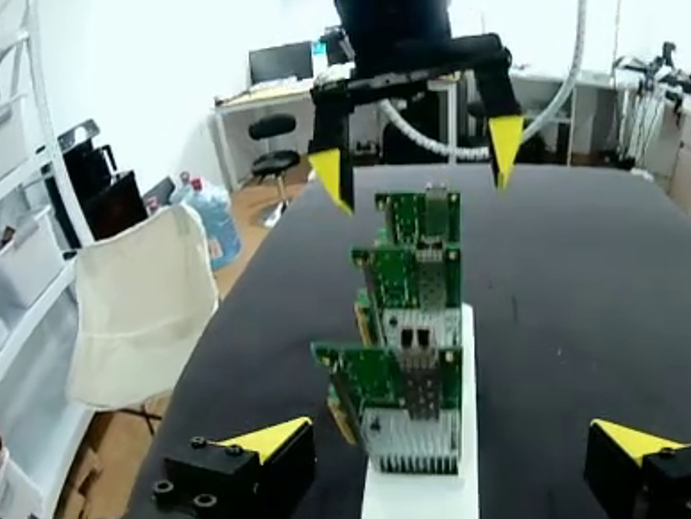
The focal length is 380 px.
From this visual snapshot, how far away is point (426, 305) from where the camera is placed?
8.73 inches

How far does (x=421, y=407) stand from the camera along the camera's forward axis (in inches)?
6.24

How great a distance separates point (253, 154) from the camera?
3115 mm

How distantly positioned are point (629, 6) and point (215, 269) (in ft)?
11.39

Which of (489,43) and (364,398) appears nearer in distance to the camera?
(364,398)

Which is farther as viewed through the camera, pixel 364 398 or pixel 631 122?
pixel 631 122

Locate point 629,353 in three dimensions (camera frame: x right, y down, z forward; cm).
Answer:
(26.0, 8.7, 26.9)

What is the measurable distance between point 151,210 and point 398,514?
2.00m

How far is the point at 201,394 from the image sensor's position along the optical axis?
1.125 ft

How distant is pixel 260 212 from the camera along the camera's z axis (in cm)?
257.3

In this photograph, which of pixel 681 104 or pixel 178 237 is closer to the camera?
pixel 178 237

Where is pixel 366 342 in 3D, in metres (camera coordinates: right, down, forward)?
(0.013, 0.058, 0.259)

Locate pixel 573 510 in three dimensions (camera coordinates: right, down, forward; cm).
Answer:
(14.4, 17.4, 17.9)

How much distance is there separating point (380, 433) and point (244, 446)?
11.2 cm

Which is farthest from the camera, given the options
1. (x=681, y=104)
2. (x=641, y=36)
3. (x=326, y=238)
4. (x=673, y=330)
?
(x=641, y=36)

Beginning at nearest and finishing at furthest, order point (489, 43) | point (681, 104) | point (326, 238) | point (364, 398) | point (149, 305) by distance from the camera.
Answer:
point (364, 398), point (489, 43), point (326, 238), point (149, 305), point (681, 104)

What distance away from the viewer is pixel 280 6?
2.69 meters

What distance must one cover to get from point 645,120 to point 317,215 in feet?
8.03

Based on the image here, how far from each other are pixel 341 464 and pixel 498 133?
0.25 meters

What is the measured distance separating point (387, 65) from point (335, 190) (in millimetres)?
94

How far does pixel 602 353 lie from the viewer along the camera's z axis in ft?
0.92

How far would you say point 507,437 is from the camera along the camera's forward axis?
24.3 centimetres

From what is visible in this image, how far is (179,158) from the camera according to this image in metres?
2.41
